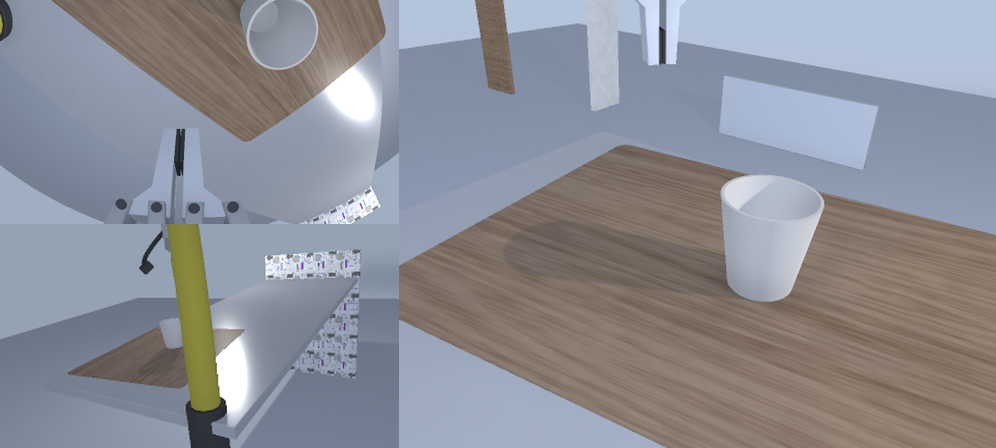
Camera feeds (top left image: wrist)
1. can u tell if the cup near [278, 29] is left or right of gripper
right
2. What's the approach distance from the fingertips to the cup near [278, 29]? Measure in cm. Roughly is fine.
20
